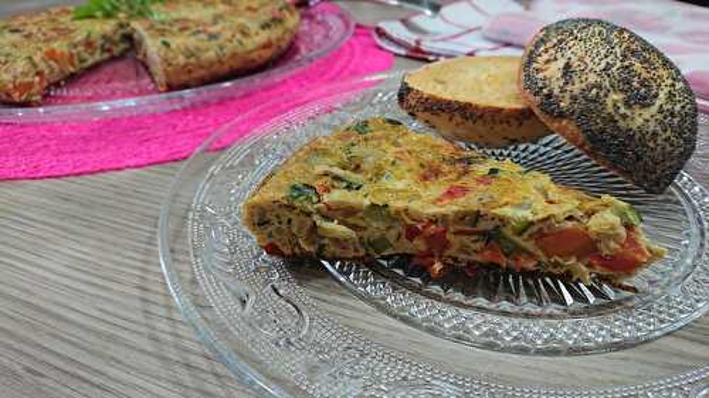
> Give me the range from the camera to the wedge of frittata at (437, 210). Roughly is fine.
34 centimetres
> Report the depth value at the sliced bread half at (471, 101). Roughly is fine.
40 centimetres
> How far do you reckon the sliced bread half at (471, 101) is from the wedge of frittata at (437, 210)? Roughly is fine.
8 centimetres
